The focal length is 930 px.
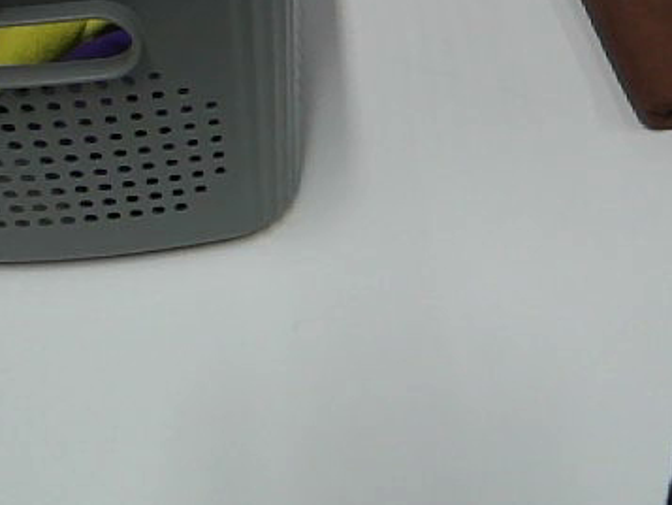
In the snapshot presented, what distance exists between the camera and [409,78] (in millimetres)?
509

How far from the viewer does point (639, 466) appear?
37.1 cm

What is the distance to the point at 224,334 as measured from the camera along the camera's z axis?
0.410 m

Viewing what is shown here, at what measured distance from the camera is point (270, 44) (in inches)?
13.77

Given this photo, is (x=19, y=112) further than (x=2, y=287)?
No

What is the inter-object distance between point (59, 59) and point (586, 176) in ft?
0.839

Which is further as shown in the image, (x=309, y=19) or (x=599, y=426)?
(x=309, y=19)

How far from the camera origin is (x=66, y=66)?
33.6cm

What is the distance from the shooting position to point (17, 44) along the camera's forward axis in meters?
0.378

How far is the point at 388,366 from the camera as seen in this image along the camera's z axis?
39.9 cm

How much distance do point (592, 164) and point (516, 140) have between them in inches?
1.54

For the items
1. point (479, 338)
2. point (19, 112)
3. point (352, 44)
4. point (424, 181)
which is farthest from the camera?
point (352, 44)

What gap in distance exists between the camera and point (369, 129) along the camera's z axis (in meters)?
0.487

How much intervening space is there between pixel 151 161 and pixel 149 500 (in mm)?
135

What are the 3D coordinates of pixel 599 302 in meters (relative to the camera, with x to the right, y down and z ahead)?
(0.117, 0.022, 0.417)

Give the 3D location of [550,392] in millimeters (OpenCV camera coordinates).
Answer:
(89, 58, 390)

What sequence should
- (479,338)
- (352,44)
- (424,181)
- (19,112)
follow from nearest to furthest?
(19,112) < (479,338) < (424,181) < (352,44)

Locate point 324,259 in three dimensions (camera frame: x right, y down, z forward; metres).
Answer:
(-0.005, 0.003, 0.435)

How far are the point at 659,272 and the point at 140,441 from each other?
24.0 centimetres

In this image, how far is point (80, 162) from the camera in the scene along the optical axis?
377 millimetres

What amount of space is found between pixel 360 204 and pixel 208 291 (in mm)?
87

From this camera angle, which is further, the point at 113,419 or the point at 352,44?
the point at 352,44
